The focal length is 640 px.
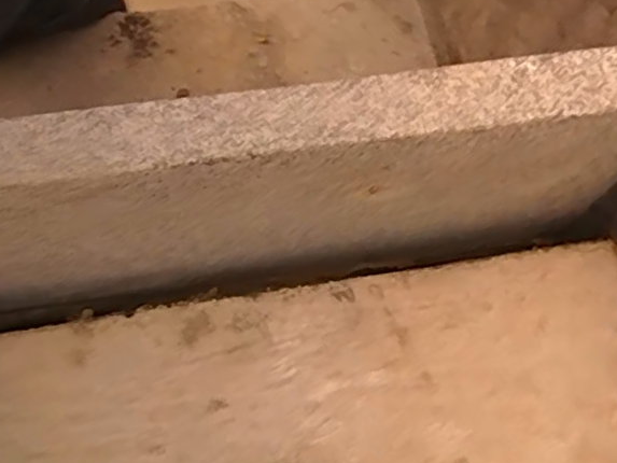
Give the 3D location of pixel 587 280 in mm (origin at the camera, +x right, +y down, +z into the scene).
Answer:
(97, 18, 244)

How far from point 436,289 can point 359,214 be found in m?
0.04

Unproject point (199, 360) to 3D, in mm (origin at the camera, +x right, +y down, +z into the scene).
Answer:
(-37, 43, 211)

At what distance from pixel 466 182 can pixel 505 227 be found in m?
0.07

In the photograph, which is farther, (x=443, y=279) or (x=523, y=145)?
(x=443, y=279)

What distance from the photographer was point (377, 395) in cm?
21.7

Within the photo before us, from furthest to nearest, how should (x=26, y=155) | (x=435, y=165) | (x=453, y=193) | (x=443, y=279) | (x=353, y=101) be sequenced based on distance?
(x=443, y=279) → (x=453, y=193) → (x=435, y=165) → (x=353, y=101) → (x=26, y=155)

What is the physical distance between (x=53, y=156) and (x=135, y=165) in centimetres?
1.9

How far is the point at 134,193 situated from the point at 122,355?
2.83 inches

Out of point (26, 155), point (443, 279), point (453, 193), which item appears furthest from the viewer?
point (443, 279)

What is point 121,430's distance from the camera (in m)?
0.20

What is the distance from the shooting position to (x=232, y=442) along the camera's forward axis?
204 millimetres

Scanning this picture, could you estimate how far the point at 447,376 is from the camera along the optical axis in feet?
0.73

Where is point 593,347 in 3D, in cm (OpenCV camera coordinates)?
(9.6, 4.0, 23.6)

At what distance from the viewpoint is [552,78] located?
17.6 cm

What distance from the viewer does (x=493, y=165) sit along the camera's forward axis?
0.20m

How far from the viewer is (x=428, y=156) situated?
7.09 inches

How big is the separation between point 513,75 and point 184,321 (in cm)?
12.4

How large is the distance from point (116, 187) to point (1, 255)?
0.169 ft

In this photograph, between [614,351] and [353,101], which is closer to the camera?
[353,101]

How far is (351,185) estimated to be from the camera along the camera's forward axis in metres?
0.19

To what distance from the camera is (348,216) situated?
8.38 inches

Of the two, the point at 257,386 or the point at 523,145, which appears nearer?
the point at 523,145
